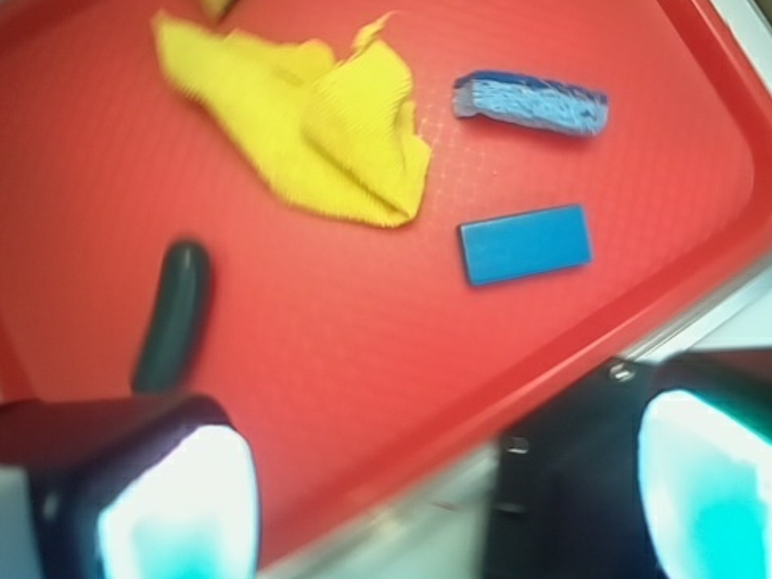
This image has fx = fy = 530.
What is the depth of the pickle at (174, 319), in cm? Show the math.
Real size ≈ 2.2 cm
Endpoints: (152, 314), (203, 327)
Size in pixels = √((203 − 152)² + (327 − 314)²) = 53 px
Distance from the camera = focal length × real size ÷ size in pixels = 530 × 2.2 ÷ 53 = 22.0 cm
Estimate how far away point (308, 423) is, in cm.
24.5
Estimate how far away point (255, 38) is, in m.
0.270
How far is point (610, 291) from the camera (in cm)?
27.0
